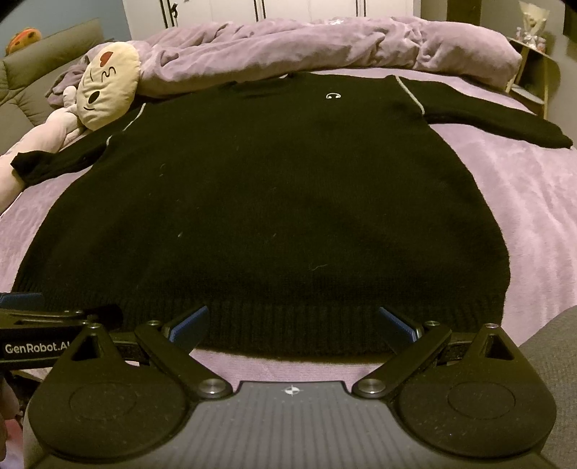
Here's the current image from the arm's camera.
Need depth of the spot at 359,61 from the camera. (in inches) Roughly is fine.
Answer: 23 inches.
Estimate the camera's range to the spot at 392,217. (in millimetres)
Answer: 229 millimetres.
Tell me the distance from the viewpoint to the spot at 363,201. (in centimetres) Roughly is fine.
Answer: 24 centimetres.
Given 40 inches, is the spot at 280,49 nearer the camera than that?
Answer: Yep.
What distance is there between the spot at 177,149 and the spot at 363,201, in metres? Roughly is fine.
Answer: 0.28 metres.
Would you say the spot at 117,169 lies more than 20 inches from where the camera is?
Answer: Nope.
